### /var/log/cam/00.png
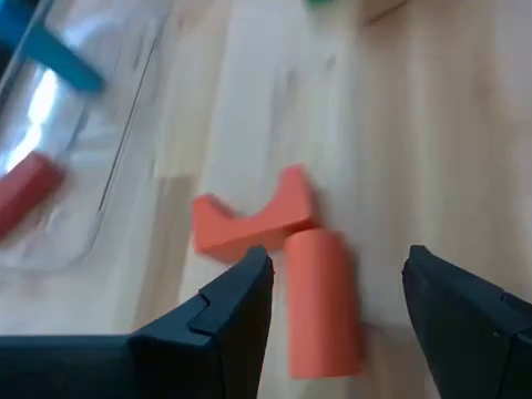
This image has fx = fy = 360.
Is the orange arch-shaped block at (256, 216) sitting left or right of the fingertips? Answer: Left
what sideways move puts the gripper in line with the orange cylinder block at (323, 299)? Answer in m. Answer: 0.002 m left
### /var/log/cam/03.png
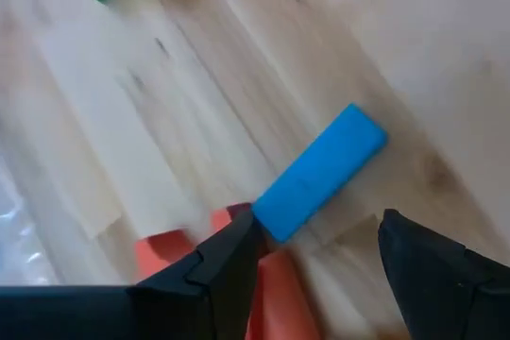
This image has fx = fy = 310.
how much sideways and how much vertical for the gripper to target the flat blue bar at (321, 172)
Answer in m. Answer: 0.005 m right and 0.005 m up
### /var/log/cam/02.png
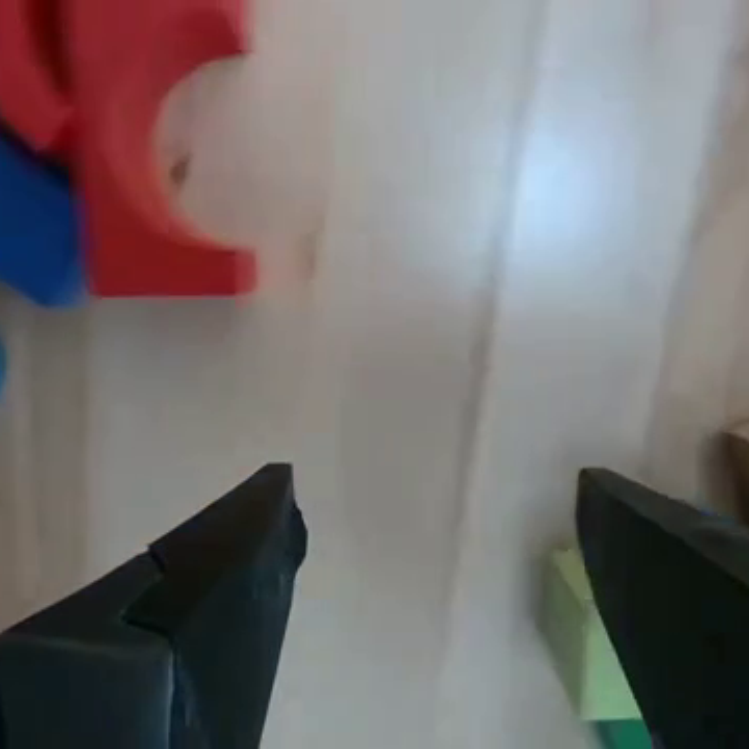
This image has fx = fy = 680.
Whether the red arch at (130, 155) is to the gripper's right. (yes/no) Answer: No
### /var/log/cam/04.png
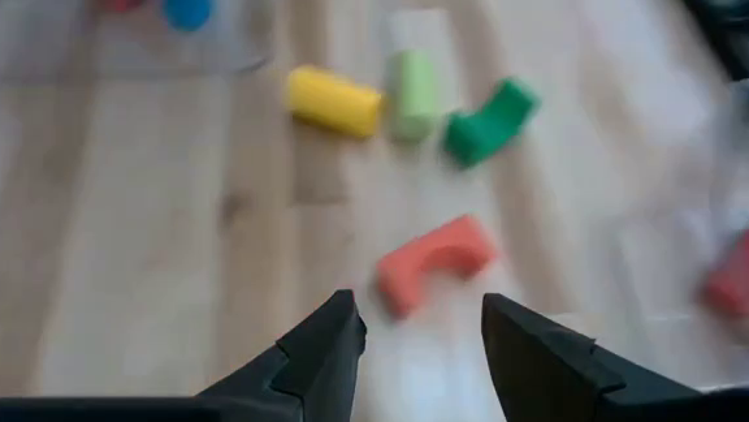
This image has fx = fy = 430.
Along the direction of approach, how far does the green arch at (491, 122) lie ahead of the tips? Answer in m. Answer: About 0.201 m
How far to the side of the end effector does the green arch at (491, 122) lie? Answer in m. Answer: 0.062 m right
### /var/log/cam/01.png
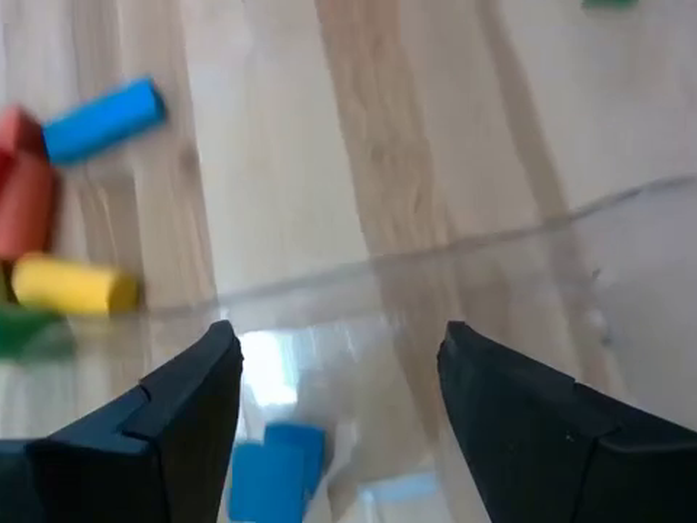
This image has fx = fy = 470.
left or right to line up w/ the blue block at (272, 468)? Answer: Left
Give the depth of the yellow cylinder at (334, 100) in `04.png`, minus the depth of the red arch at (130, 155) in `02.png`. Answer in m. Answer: 0.146 m
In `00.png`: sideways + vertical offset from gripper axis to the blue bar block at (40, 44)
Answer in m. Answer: 0.188 m left and 0.074 m up
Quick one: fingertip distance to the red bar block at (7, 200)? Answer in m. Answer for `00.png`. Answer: About 0.256 m
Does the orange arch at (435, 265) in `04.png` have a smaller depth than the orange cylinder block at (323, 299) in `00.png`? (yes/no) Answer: No
